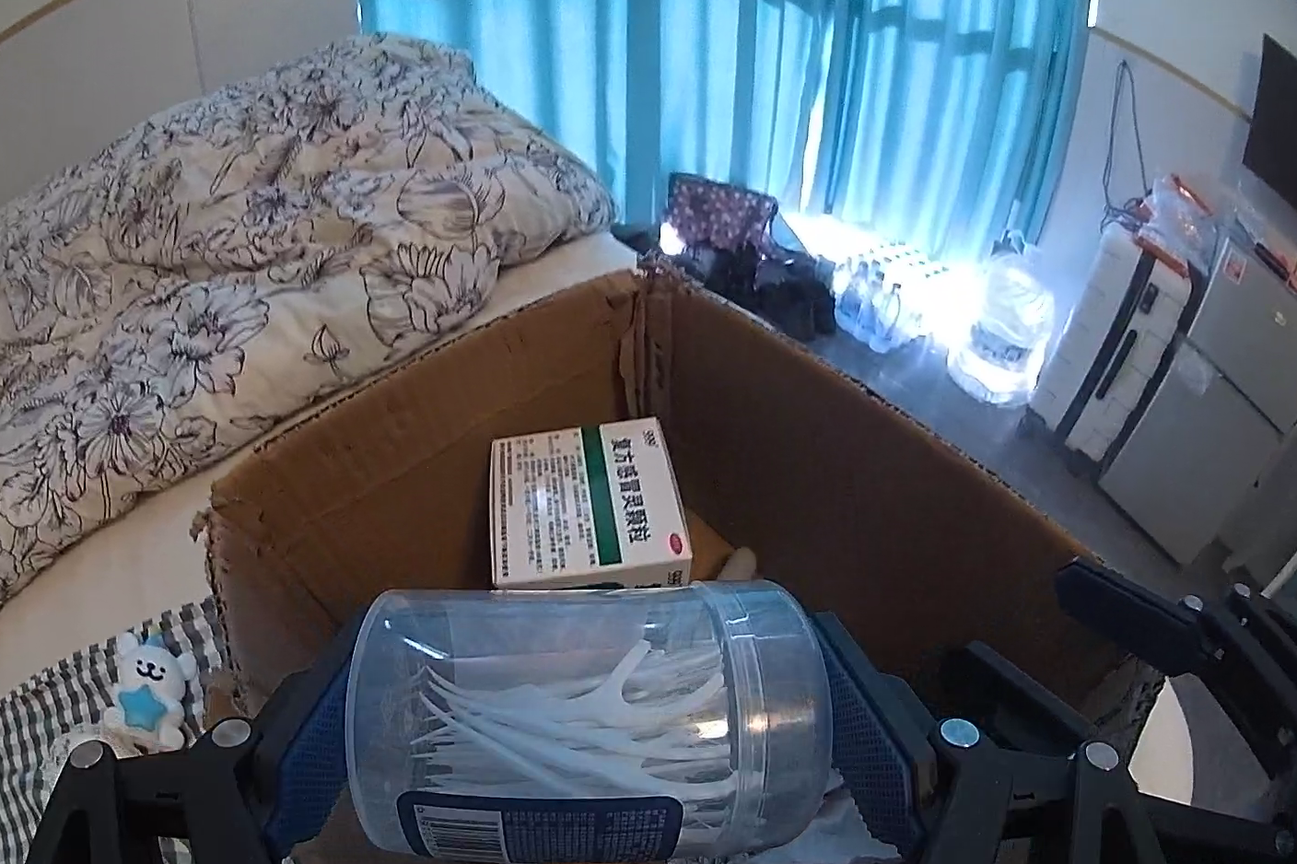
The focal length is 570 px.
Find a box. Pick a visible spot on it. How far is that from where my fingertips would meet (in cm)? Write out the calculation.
Where the fingertips would meet: at (592, 613), depth ≈ 13.1 cm
Box: at (582, 503), depth ≈ 23.1 cm
Ahead = object depth − fingertip depth = 23.1 − 13.1 = 10.0 cm
Right of the fingertips ≈ -0.4 cm
Down from the fingertips ≈ -1.9 cm
Straight-line distance = √(ahead² + right² + down²) = √(10.0² + (-0.4)² + (-1.9)²) = 10.2 cm
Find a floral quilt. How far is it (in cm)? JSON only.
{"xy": [301, 225], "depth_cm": 44.1}
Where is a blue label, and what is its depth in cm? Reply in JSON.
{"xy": [439, 823], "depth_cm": 8.3}
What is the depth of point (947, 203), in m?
1.527
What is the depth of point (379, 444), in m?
0.218
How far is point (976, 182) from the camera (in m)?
1.382
